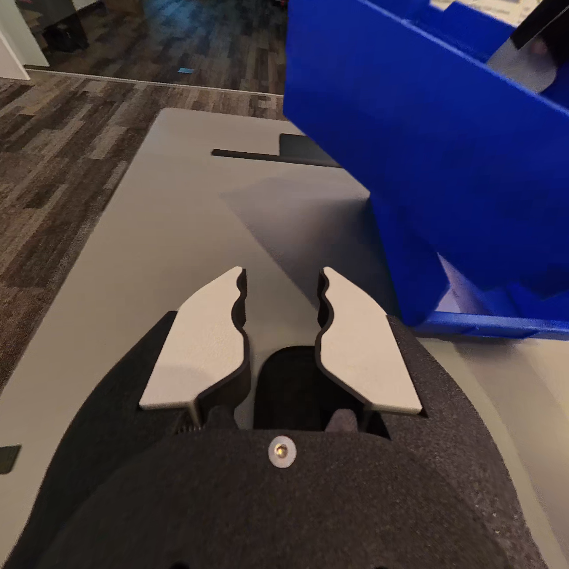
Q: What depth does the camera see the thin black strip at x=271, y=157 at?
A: Along the camera's viewing axis, the thin black strip at x=271, y=157 is 49 cm out.
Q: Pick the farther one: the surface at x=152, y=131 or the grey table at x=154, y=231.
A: Looking at the surface at x=152, y=131 and the grey table at x=154, y=231, the one further back is the surface at x=152, y=131.
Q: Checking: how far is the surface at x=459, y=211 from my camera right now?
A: Seen from the camera, the surface at x=459, y=211 lies at a depth of 17 cm.
